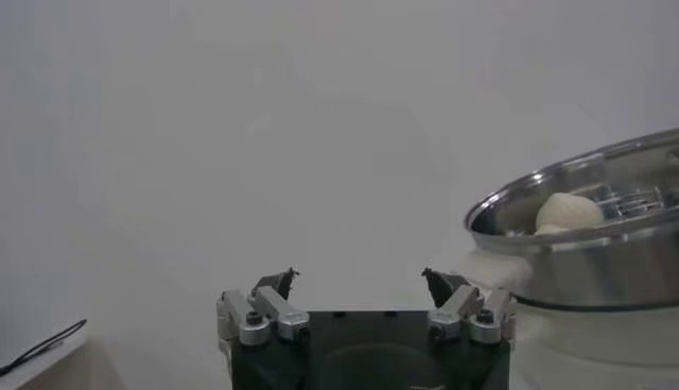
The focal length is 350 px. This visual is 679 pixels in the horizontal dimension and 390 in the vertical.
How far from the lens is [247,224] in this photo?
624 millimetres

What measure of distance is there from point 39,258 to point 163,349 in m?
0.257

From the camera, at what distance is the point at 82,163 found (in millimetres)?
572

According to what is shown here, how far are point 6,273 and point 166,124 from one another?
0.359 metres

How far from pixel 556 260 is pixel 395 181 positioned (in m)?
0.380

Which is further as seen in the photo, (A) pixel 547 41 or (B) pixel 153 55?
(A) pixel 547 41

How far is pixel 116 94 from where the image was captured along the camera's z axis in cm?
56.8

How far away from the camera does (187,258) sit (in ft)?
2.018

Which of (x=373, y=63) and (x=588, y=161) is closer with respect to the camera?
(x=588, y=161)

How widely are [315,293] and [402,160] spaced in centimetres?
29.6

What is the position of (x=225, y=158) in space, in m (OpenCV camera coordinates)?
(-0.201, -0.066, 0.607)

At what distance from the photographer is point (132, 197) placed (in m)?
0.591

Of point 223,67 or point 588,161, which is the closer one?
point 588,161

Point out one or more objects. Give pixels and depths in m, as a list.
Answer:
- steamer (594,265): 0.272 m

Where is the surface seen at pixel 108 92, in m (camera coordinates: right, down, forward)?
(-0.381, -0.170, 0.566)

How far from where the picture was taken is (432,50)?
0.634 m

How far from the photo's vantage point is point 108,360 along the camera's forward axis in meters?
0.613

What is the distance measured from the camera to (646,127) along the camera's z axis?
0.675 metres
